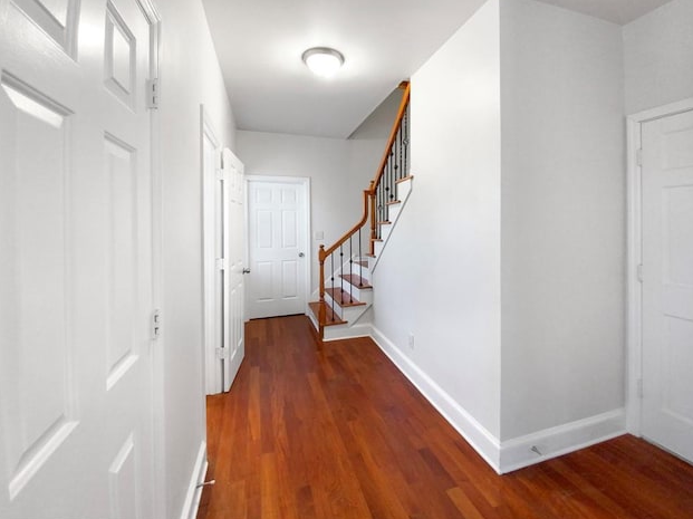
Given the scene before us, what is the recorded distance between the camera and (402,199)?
2.88 m

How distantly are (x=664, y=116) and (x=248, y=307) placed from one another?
4527 mm

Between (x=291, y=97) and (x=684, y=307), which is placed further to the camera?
(x=291, y=97)

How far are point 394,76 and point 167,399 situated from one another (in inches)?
111

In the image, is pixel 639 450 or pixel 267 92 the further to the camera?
pixel 267 92

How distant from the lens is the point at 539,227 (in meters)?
1.77

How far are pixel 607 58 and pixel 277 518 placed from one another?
316 cm

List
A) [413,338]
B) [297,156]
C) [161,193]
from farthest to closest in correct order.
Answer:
[297,156] > [413,338] > [161,193]

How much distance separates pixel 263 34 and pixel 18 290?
2239 mm

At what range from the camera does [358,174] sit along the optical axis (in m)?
4.92

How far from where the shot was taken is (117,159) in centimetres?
83

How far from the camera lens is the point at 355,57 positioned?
2.35 m

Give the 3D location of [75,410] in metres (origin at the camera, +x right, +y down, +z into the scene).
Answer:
(-0.55, 0.30, 0.63)

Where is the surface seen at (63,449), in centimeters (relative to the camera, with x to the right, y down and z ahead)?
(-53, 36, 59)

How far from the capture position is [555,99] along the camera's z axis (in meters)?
1.78

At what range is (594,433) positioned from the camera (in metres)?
1.93

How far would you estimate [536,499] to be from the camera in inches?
60.7

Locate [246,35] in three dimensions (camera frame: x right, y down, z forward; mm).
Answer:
(-678, -1518, 2082)

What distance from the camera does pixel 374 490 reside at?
5.22ft

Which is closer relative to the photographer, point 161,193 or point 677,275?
point 161,193

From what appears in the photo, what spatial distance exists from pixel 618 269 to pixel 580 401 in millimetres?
874

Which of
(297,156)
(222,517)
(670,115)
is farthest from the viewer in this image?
(297,156)

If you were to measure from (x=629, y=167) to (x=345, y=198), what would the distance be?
346cm
